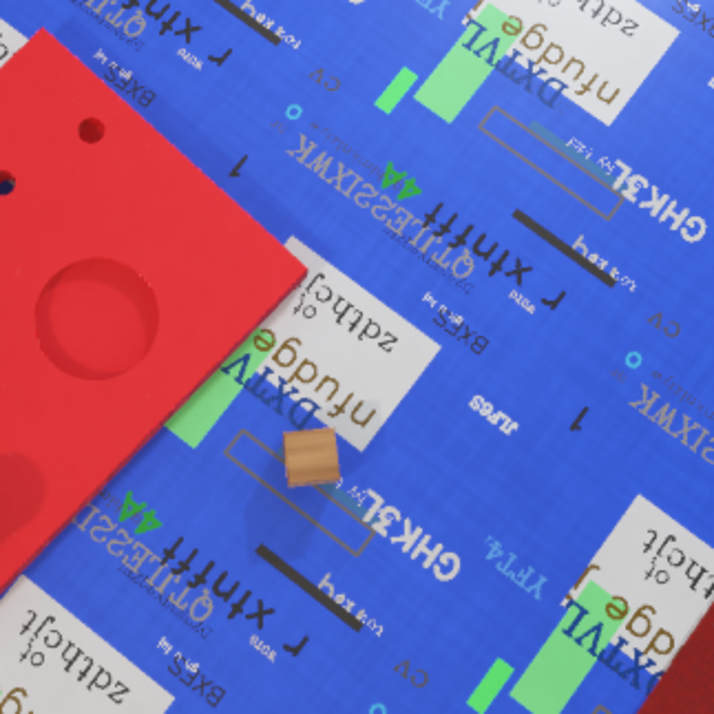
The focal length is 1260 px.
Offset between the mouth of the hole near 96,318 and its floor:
0.6 centimetres
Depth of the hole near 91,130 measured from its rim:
0.7 centimetres
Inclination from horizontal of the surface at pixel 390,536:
0°
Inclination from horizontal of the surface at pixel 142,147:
0°
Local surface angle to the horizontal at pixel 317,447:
0°
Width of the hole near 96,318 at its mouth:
5.1 centimetres
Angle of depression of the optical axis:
79°
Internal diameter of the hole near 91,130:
1.2 centimetres
